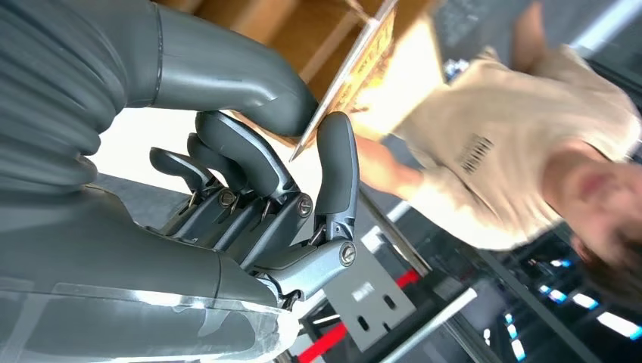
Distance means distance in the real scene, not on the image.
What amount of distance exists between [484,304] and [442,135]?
2639 mm

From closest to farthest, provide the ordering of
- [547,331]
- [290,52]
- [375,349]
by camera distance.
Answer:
[290,52] < [375,349] < [547,331]

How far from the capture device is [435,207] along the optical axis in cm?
61.2

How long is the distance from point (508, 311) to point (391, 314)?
233.2cm

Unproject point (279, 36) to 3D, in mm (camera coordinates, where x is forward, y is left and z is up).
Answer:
(210, 26, 97)

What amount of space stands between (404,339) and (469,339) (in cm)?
231.5

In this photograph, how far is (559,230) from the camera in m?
2.74

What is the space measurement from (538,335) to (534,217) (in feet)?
8.48

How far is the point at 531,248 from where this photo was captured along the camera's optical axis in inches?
109.08

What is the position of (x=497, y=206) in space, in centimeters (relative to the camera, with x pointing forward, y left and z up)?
(61.8, -33.7, -3.9)

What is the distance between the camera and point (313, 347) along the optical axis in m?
1.21

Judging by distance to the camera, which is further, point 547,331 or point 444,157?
point 547,331

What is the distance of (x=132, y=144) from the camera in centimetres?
30.2

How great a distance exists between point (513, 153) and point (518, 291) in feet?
8.52

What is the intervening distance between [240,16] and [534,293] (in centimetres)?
317.8

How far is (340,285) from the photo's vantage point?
3.315ft

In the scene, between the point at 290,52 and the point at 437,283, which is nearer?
the point at 290,52

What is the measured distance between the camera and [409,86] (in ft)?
1.69

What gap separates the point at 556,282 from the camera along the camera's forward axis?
2.59 meters

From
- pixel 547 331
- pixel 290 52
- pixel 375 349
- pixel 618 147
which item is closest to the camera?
pixel 290 52

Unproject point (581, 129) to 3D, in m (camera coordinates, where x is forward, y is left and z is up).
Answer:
(0.580, -0.469, 0.101)

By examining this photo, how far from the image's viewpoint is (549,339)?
8.148 feet

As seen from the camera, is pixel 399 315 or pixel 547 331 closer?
pixel 399 315
